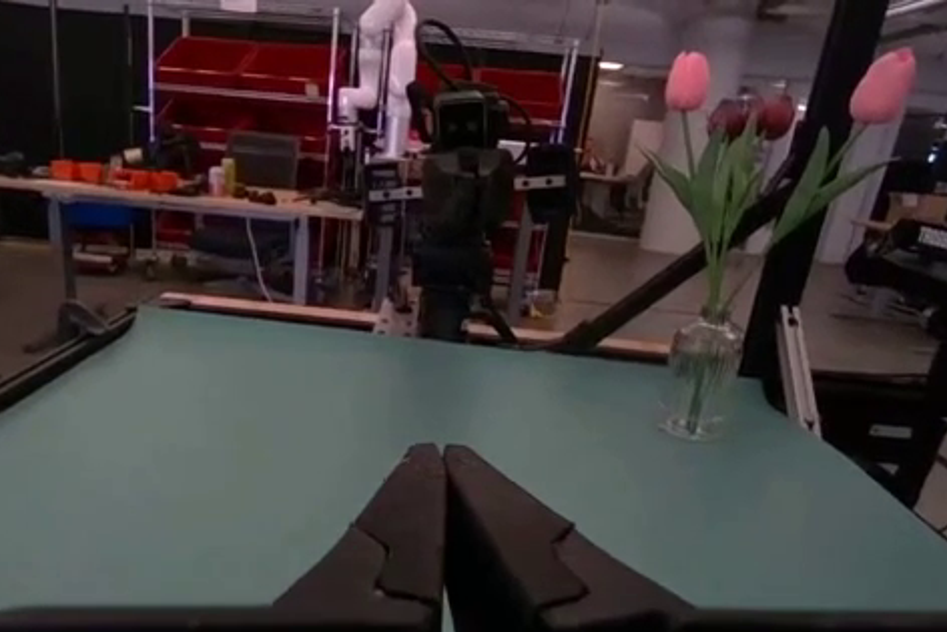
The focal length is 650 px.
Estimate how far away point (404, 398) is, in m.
0.62
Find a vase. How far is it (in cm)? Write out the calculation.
Location: (709, 340)
Opposite edges: (670, 368), (733, 380)
Span in pixels = √((733 - 670)² + (380 - 368)²) = 64 px
Real span ≈ 5.6 cm
Depth = focal length · real span / span in pixels = 650 · 5.6 / 64 = 56.9 cm
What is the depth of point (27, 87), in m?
4.16
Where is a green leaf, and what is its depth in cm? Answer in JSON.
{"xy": [815, 171], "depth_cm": 51.3}
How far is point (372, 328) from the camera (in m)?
0.84
